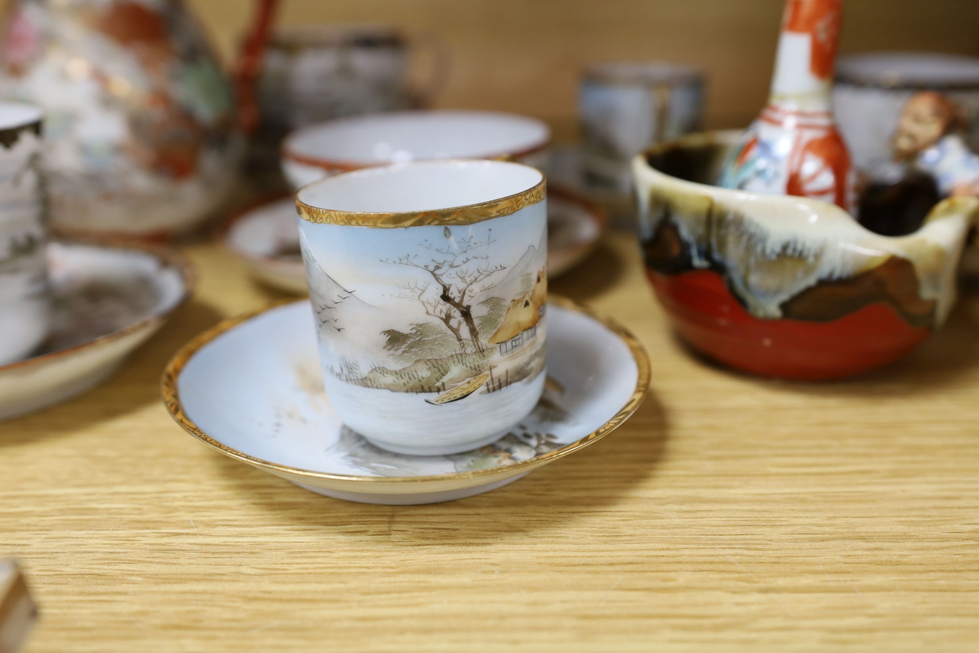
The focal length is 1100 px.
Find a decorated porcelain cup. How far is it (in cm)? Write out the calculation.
Location: (428, 299)
Endpoints: (419, 164), (440, 454)
Size in the image = sqrt((440 - 419)^2 + (454 - 164)^2) = 291 px
Physical size: about 6.5 cm
Depth = focal length * physical size / size in the image = 1100 * 6.5 / 291 = 24.6 cm
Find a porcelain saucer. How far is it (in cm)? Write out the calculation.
Location: (327, 458)
Endpoints: (166, 407), (636, 407)
Size in the image = 636 - 166 = 470 px
Physical size: about 11.7 cm
Depth = focal length * physical size / size in the image = 1100 * 11.7 / 470 = 27.4 cm
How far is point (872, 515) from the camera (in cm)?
24.8
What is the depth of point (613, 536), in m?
0.243
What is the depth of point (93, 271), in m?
0.362
